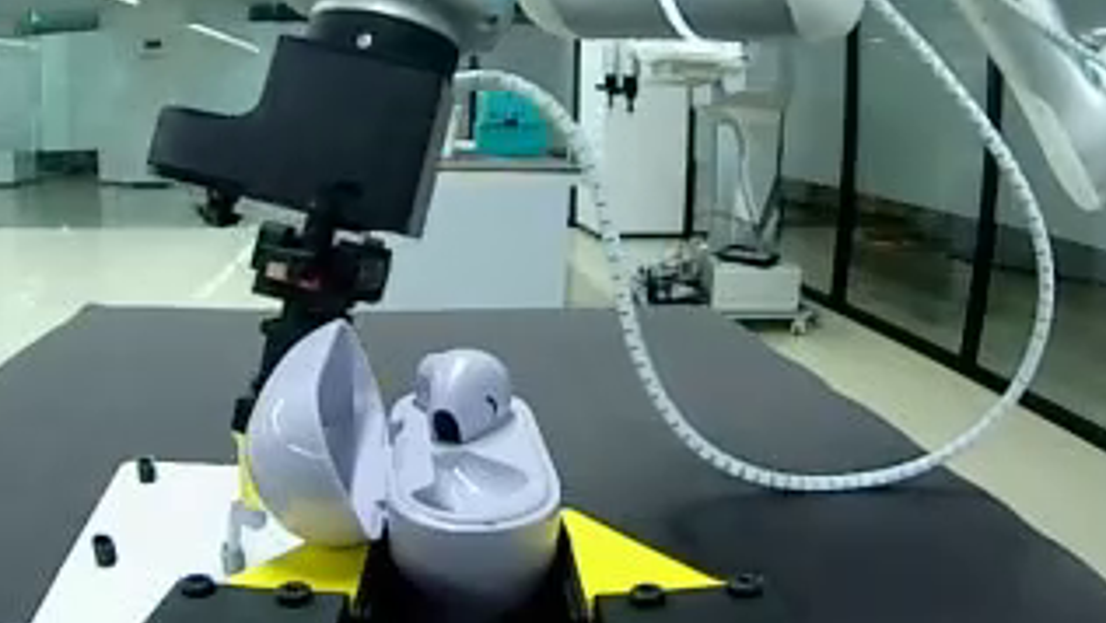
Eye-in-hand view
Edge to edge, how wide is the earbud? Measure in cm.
1.5
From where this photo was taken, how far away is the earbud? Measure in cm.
12.1
